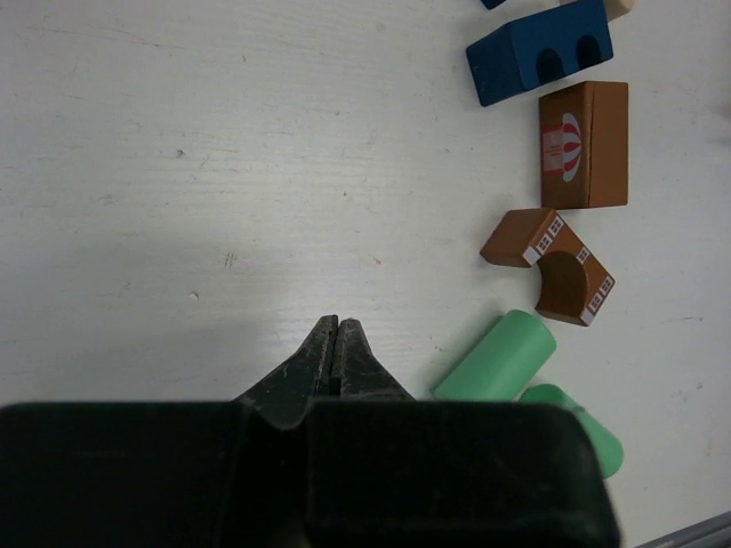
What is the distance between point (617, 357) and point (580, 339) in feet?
0.116

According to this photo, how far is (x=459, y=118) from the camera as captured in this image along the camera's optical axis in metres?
0.218

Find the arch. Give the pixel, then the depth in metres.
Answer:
[548,265], 0.237 metres

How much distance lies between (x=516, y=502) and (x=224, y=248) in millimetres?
168

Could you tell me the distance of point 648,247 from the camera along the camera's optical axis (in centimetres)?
27.7

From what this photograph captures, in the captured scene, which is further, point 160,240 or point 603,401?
point 603,401

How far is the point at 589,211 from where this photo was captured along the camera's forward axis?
25.6 cm

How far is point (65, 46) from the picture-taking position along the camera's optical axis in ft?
0.510

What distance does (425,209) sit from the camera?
21.6 centimetres

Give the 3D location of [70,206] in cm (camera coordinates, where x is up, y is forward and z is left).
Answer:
(2.6, 16.1, 10.4)

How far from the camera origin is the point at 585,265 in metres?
0.218

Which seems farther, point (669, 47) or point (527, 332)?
point (669, 47)

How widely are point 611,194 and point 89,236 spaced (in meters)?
0.233

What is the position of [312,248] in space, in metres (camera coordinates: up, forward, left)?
(0.013, 0.197, 0.019)

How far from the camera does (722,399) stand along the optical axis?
0.323 meters

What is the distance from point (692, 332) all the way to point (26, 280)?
37.7cm

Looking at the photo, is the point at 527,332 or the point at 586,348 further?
the point at 586,348

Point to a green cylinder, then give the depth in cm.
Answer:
(495,363), 21.4 cm

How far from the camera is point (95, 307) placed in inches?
6.59
